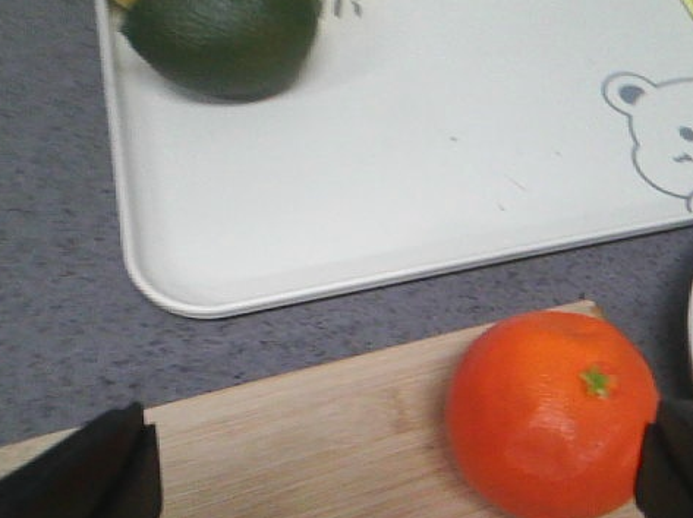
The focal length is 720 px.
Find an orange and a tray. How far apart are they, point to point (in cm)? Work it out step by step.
Orange: pixel (553, 397), depth ≈ 22.3 cm
Tray: pixel (478, 114), depth ≈ 37.9 cm
Difference in the image plane ≈ 12.4 cm
Depth difference = 37.9 - 22.3 = 15.6 cm
Distance = √(difference in the image plane² + depth difference²) = √(12.4² + 15.6²) = 19.9 cm
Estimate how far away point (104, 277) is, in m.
0.30
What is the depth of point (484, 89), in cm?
39.1
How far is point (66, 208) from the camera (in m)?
0.31
